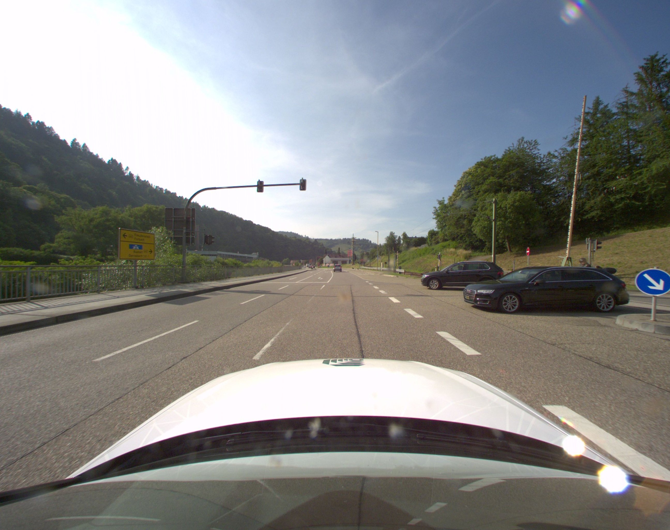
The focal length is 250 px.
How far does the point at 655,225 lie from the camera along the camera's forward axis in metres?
28.9

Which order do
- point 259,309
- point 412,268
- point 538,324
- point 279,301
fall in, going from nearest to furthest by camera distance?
point 538,324, point 259,309, point 279,301, point 412,268

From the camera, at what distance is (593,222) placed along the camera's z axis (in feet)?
112

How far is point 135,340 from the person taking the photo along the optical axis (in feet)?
17.0

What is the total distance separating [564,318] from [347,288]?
35.9 ft

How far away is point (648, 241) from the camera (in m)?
23.2

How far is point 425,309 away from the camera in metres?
8.38

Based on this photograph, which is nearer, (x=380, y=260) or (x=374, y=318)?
(x=374, y=318)

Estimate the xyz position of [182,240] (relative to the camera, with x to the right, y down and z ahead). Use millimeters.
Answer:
(-10684, -1545, 17042)

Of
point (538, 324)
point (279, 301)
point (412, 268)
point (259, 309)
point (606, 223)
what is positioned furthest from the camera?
point (412, 268)

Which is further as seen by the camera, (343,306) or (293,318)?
(343,306)

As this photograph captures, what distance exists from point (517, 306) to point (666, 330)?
110 inches

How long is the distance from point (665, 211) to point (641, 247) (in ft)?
43.0

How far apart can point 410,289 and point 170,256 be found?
1752cm

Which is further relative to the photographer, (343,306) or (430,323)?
(343,306)

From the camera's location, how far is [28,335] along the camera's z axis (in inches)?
216

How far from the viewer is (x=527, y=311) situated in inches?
315

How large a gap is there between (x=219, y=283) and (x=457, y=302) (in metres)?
15.7

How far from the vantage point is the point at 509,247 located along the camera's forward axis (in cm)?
3592

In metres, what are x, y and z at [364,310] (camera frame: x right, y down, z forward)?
(0.84, 1.56, 8.48)

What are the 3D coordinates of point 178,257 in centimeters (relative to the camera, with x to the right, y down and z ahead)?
(-1232, -46, 1914)

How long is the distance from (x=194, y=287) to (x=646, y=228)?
46743 mm

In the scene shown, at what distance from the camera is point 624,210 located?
3082 cm
